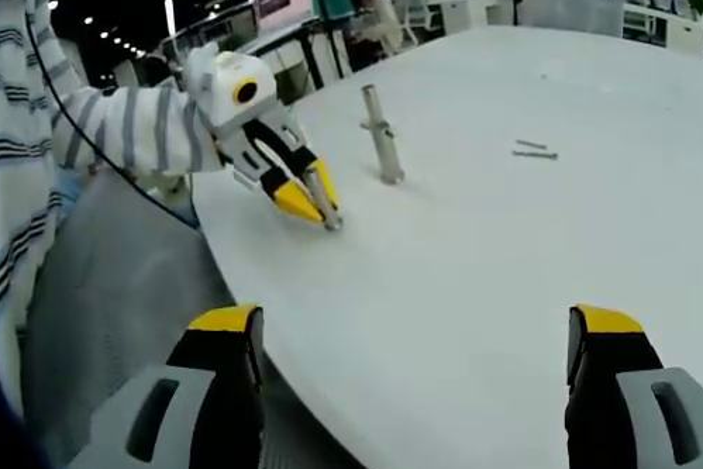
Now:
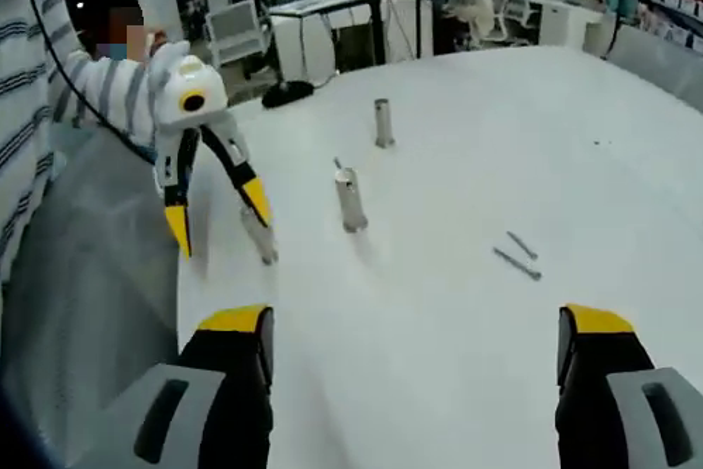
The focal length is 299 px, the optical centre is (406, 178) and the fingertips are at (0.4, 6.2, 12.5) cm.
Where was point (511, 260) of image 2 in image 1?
[529, 154]
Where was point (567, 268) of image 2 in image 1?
[571, 147]
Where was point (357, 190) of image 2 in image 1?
[392, 141]
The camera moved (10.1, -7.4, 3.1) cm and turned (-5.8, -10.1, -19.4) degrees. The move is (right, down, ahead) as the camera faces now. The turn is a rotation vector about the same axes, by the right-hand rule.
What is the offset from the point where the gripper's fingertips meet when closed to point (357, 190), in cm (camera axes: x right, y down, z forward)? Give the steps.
Match in image 1: (392, 141)
Lens distortion: small
Without the rotation = (392, 141) rotated by (5.8, 10.1, 19.4) degrees = (463, 116)
Shift in x = 463 − 357 = 106 px
Pixels from centre = 463 − 406 = 57 px
Depth = (focal length × move right − pixels from centre × move ahead) / shift = (299 × 10.1 − 57 × 3.1) / 106 = (3019.9 − 176.7) / 106 = 2843.2 / 106 = 26.8 cm
Right of the camera = (x − centre x) × depth / focal length = (357 − 406) × 26.8 / 299 = -4.4 cm
Down from the camera = (y − centre y) × depth / focal length = (190 − 178) × 26.8 / 299 = 1.1 cm
Offset = (right, down, depth) − fingertips = (-4.4, 1.1, 26.8) − (0.4, 6.2, 12.5) = (-4.8, -5.1, 14.3) cm
Between the fingers? no
